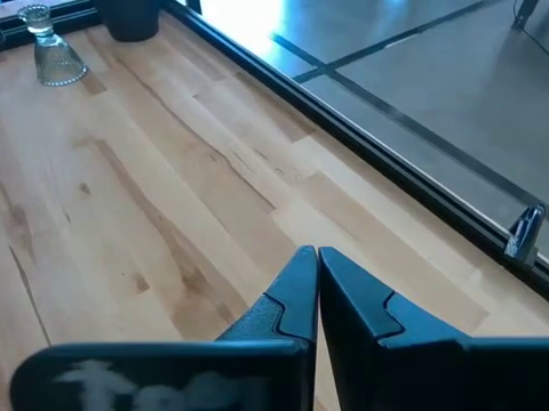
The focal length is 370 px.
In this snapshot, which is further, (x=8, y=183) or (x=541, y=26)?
(x=541, y=26)

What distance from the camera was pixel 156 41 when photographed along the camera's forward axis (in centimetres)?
62.6

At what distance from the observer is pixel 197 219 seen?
38.8 cm

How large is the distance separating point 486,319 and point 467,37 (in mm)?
2622

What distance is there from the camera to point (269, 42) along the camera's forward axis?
2.388m

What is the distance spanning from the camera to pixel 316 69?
216.7 centimetres

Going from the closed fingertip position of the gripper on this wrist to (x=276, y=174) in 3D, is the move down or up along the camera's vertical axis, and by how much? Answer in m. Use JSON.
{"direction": "up", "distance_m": 0.054}

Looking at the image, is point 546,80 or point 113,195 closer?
point 113,195

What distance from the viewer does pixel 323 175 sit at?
42.8cm

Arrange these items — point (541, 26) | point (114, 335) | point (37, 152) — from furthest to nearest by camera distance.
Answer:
1. point (541, 26)
2. point (37, 152)
3. point (114, 335)

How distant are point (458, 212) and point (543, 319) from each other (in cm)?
12.0

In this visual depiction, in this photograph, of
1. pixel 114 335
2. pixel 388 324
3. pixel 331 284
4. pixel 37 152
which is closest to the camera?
pixel 388 324

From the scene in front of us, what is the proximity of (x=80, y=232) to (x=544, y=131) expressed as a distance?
2.102 m

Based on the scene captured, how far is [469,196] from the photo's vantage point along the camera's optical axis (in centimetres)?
150.4

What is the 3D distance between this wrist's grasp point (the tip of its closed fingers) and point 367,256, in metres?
0.263

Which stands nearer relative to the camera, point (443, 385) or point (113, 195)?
point (443, 385)

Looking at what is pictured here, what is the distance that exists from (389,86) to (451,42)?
2.272 feet

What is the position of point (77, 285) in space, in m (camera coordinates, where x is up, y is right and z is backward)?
(-0.073, -0.178, -0.341)

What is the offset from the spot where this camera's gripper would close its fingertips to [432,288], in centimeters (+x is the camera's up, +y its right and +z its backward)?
(-5.9, 13.2, -22.7)

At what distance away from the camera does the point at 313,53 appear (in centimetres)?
228.6

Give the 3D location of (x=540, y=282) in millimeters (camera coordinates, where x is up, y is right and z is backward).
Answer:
(-71, 244, -327)

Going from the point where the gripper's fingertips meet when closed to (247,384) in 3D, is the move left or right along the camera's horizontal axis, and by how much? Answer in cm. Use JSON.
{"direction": "left", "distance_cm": 1.7}

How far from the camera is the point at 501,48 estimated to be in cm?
226.3

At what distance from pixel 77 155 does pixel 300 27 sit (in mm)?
2394

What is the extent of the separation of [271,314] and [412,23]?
291.8 cm

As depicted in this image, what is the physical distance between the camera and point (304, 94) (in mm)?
501

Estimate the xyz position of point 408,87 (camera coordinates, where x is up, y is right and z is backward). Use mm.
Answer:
(660, 750, -2020)
